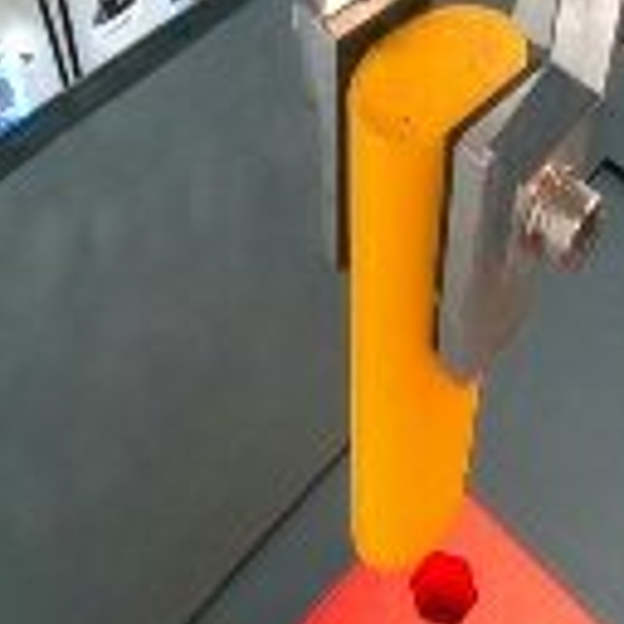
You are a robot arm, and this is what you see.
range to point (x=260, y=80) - 48.7 cm.
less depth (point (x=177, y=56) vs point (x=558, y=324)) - Point (x=177, y=56).
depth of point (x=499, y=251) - 11.7 cm.
